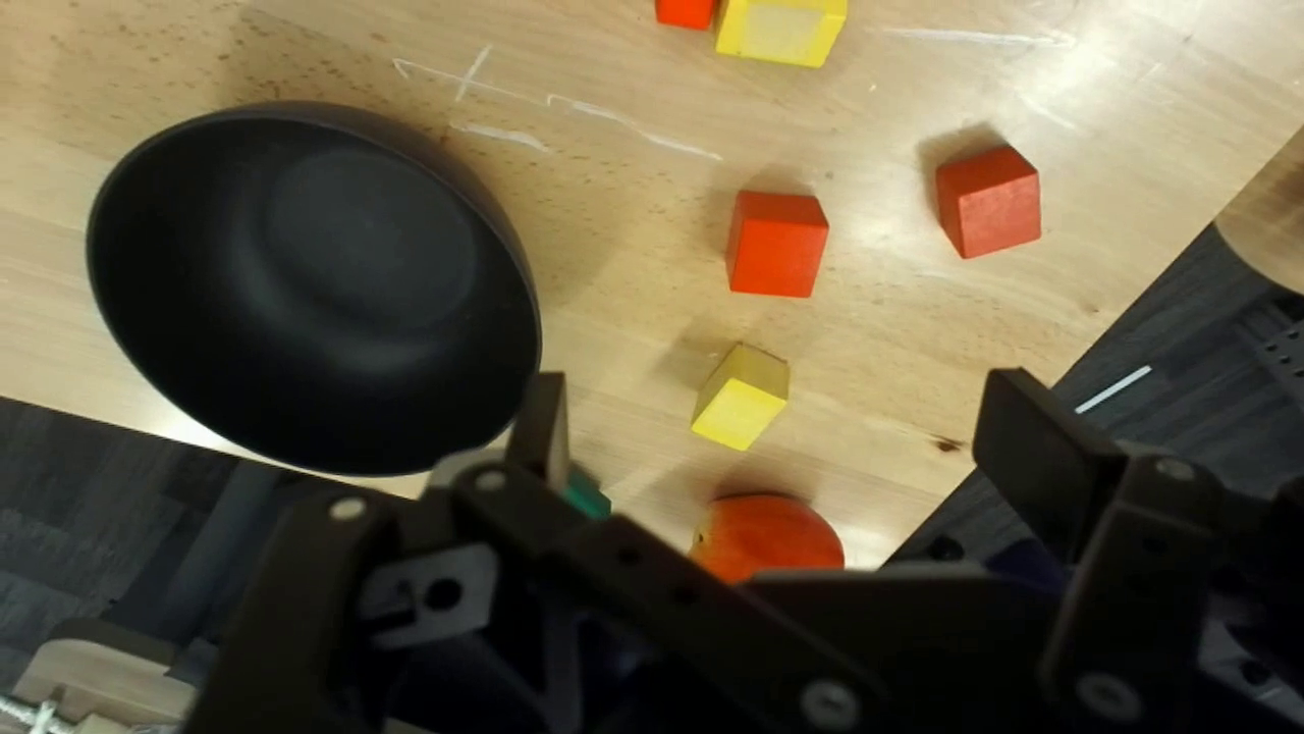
If the orange-red block at (989, 187)'s image x-coordinate (increasing rightward) were mistakenly reported using the yellow block at (745, 390)'s, would the value be too small or too large?
(a) too small
(b) too large

a

When passing the orange-red block at (989, 187) over to the yellow block at (745, 390), does the object travel leftward in the photo?
(a) no
(b) yes

b

With y growing downward, would a filter keeping objects whose y is smaller than the y of the yellow block at (745, 390) keep the orange-red block at (989, 187)?
(a) no
(b) yes

b

